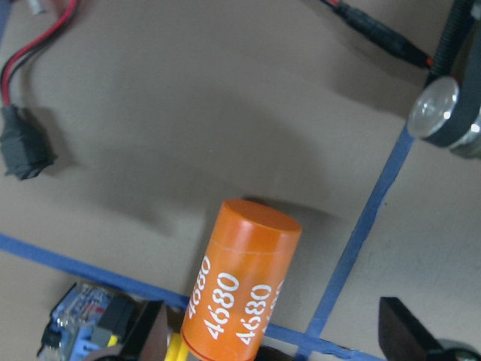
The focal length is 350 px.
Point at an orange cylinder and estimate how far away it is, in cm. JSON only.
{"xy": [254, 238], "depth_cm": 17.9}
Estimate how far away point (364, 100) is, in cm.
20.4
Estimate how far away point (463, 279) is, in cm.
23.1
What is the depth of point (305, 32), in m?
0.196
